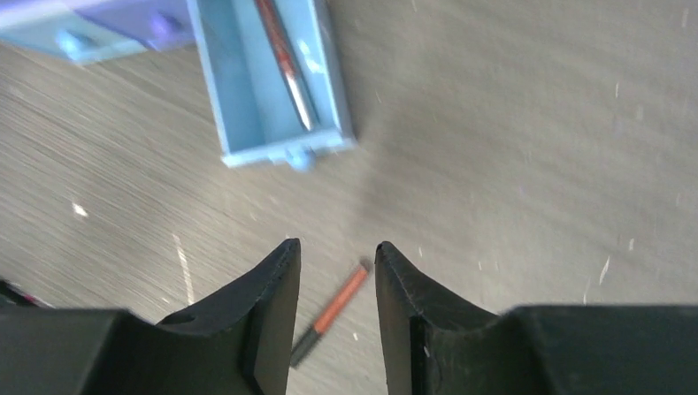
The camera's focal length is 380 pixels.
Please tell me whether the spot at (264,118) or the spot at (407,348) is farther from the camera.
The spot at (264,118).
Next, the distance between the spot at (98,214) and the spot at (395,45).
Roughly 290 mm.
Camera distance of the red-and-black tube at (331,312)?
Roughly 303 mm.
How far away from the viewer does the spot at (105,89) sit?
Roughly 321 mm.
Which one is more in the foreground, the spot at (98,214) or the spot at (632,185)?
The spot at (632,185).
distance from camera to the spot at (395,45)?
Roughly 282 mm.
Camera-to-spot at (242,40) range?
Roughly 294 mm.
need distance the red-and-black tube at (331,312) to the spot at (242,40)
Roughly 224 mm.
